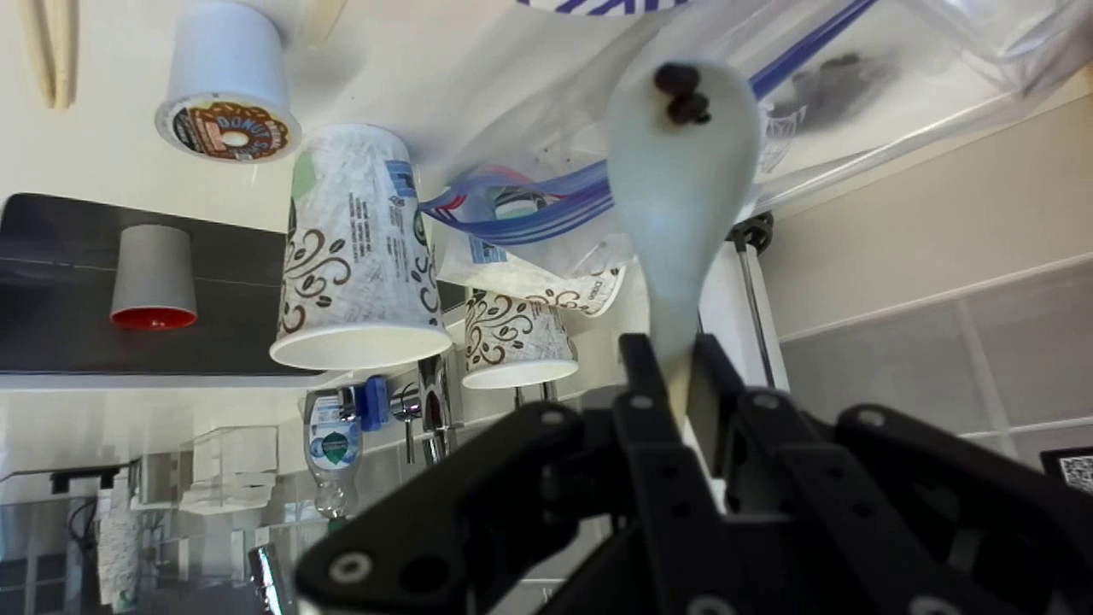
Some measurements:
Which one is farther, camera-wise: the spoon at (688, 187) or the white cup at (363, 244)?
the white cup
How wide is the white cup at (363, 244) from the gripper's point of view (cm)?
around 7.0 cm
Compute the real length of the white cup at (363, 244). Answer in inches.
around 5.0 in
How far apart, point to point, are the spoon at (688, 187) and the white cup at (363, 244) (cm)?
around 19.4 cm
